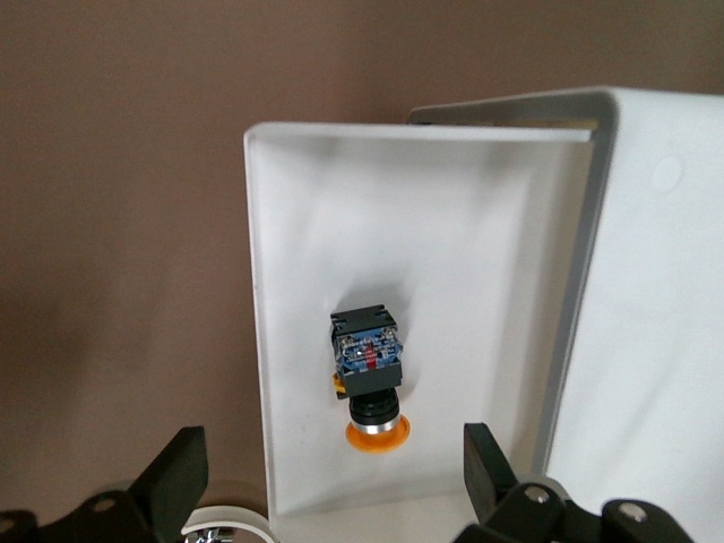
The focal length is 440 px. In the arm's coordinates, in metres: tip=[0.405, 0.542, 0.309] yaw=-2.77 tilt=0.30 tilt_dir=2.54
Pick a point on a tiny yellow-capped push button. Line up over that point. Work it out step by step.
Tiny yellow-capped push button: pixel (367, 379)
Where the gripper would land: (316, 325)
Offset right in the image ≈ 0.021 m
Offset up in the image ≈ -0.009 m
Image right, in the arm's axes = (cos(yaw), sin(yaw)) = (cos(-2.77), sin(-2.77)) = (-0.932, -0.363)
Image up, in the arm's axes = (-sin(yaw), cos(yaw)) = (0.363, -0.932)
Move = offset right × image right + offset up × image up = 0.021 × (-0.932, -0.363) + (-0.009) × (0.363, -0.932) = (-0.023, 0.001) m
Target = tip + move = (0.405, 0.542) + (-0.023, 0.001) = (0.382, 0.543) m
Distance to move = √((-0.023)² + 0.001²) = 0.023 m
Lined up before the move (within 0.02 m)? 0.023 ≥ 0.02, so no
